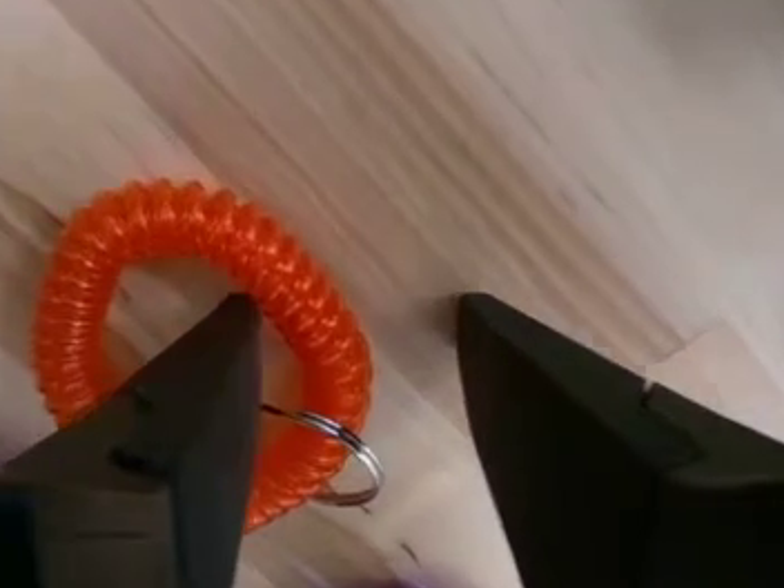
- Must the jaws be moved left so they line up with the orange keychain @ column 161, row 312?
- yes
